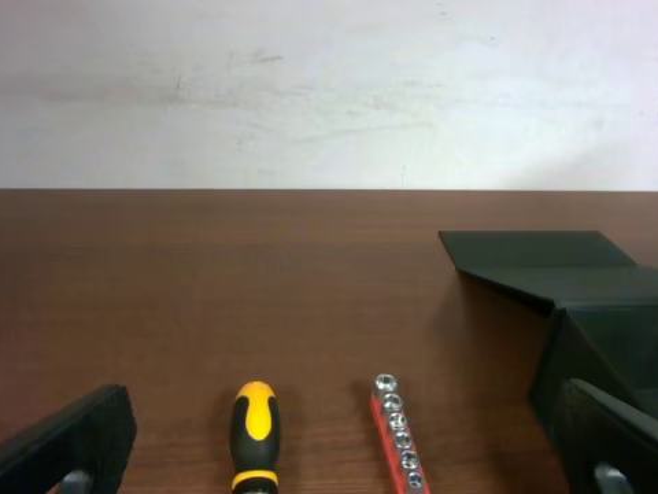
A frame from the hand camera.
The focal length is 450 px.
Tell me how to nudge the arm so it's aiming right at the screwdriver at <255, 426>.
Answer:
left 51 millimetres, down 129 millimetres
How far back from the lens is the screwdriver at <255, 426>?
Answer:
252 millimetres
